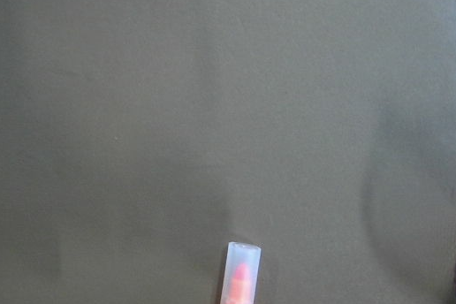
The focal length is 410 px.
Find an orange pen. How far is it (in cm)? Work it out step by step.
Pixel: (243, 256)
Endpoints: (221, 290), (254, 295)
Size in the image = √((254 − 221)² + (295 − 290)²) = 33 px
Actual size ≈ 1.6 cm
Distance = focal length × actual size ÷ size in the image = 410 × 1.6 ÷ 33 = 19.9 cm
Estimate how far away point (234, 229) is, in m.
0.205
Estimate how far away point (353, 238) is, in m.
0.205
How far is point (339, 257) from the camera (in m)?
0.205
